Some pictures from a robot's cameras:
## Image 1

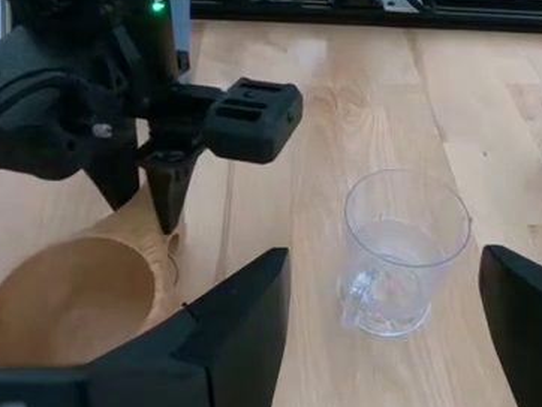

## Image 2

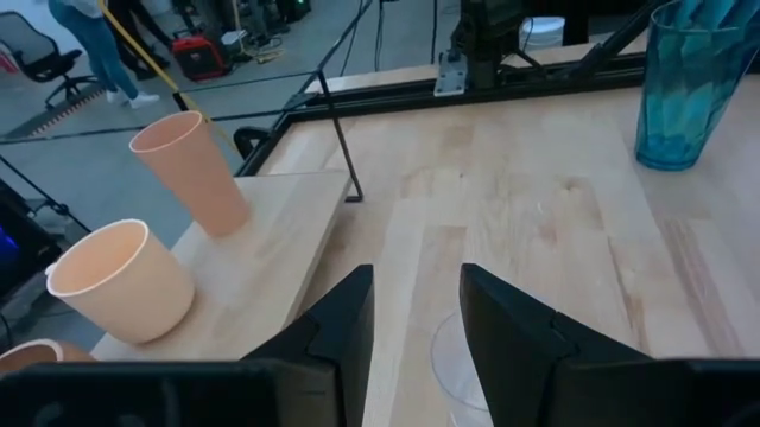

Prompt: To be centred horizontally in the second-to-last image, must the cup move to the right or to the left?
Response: Left

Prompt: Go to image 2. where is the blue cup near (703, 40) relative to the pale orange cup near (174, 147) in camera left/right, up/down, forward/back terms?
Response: 47.7 centimeters to the right / 8.7 centimeters up / 3.5 centimeters back

